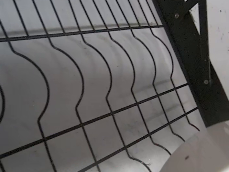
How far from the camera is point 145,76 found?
28.7cm

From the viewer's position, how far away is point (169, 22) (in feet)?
1.037

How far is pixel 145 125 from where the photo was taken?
0.256 metres

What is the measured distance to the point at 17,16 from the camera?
9.01 inches

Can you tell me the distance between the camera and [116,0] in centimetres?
30.3

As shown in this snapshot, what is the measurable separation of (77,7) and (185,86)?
6.68 inches

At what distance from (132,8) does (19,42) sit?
0.157m

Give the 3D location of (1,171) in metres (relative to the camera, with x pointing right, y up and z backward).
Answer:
(-0.087, -0.064, -0.186)

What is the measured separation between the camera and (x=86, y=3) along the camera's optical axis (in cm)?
27.4

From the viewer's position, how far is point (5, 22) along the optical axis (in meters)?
0.222

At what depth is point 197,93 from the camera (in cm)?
29.7

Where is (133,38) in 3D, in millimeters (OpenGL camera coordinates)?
(28, 57, -297)

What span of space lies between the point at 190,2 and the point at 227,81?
19.9 centimetres

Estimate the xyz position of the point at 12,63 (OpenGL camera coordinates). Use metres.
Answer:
(-0.088, 0.017, -0.216)

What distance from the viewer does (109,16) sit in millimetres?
288
